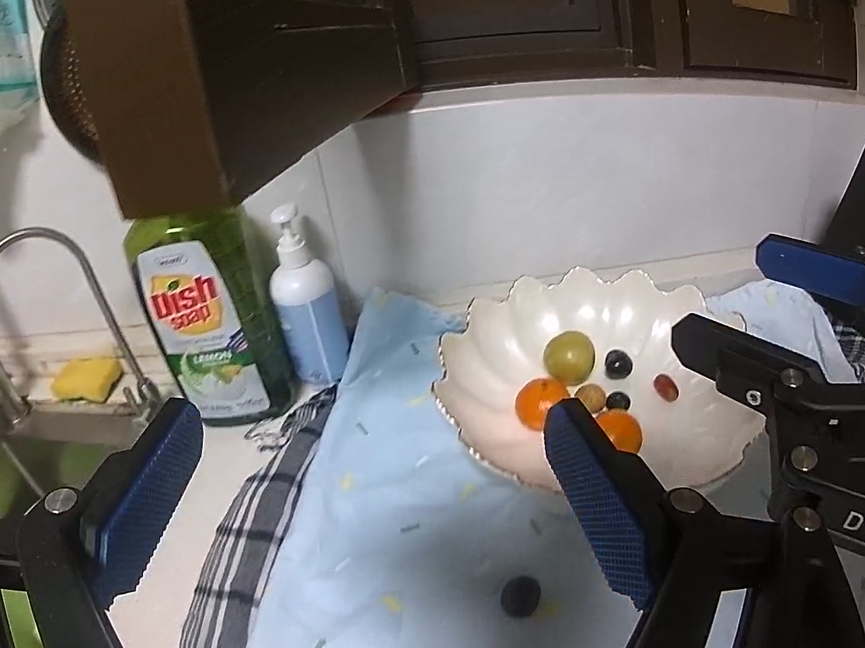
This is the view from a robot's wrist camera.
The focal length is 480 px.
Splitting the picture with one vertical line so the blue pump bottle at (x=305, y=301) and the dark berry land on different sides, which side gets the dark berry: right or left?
Right

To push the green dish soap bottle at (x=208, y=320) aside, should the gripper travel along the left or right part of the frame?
Left

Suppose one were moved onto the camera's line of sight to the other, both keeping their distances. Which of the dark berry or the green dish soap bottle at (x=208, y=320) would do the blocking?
The dark berry

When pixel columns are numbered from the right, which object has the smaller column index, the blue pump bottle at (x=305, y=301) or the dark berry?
The dark berry

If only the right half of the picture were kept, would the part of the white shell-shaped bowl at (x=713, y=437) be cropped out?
No

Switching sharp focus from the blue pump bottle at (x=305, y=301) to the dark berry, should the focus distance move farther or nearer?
Nearer

